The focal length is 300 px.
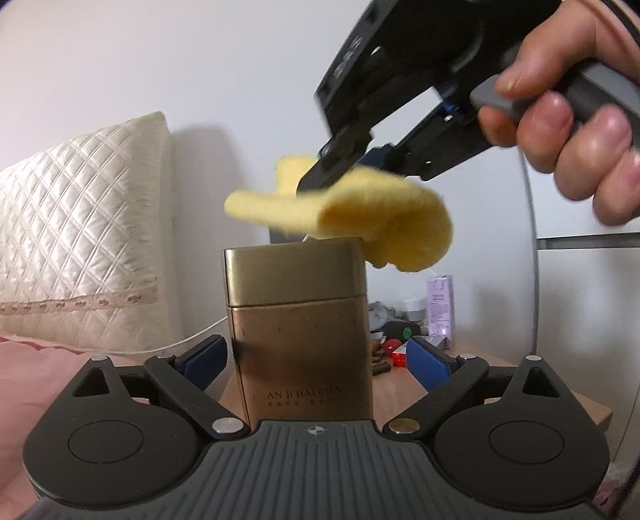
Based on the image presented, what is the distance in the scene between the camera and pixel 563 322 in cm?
47.8

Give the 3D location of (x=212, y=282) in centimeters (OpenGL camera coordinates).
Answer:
(-20.1, -2.6, -56.9)

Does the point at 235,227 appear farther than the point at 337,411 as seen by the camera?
Yes

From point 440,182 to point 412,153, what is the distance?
47.4 cm

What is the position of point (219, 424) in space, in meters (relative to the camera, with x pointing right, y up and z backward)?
(-0.023, -0.036, -0.062)

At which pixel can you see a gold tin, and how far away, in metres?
(300, 332), 0.126 metres

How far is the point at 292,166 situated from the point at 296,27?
0.636m

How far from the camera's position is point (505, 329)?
0.584 metres

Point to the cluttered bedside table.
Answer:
[477, 355]

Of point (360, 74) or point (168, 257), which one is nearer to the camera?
point (360, 74)

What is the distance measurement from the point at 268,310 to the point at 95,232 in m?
0.471

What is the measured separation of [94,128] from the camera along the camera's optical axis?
52.5cm

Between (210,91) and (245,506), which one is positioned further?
(210,91)

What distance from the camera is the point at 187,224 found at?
55.9 centimetres

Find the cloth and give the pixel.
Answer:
(360,212)

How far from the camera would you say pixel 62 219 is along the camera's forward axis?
41.6 cm

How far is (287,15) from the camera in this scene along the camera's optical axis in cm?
55.9

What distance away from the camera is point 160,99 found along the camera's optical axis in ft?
1.777

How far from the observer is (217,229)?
0.567 m

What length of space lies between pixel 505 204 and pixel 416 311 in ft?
1.095
